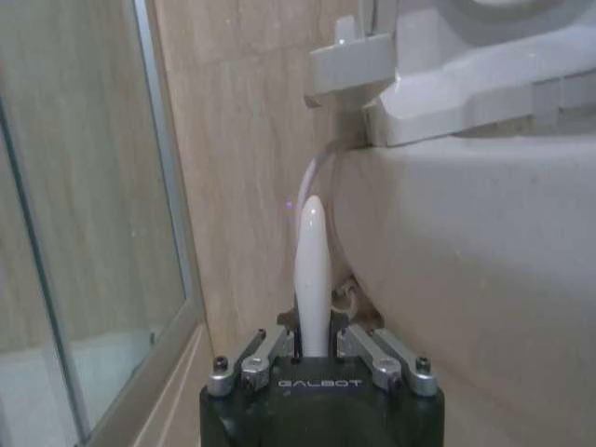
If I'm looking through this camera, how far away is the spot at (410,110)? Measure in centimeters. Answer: It's roughly 32.0 cm from the lens.
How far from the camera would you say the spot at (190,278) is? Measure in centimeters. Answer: It's about 65.9 cm away.
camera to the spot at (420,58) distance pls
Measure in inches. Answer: 13.8 in.
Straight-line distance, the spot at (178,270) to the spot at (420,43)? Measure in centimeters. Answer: Estimated: 55.8 cm.
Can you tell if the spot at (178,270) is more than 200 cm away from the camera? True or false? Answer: False.
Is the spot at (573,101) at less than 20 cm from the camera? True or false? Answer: False.
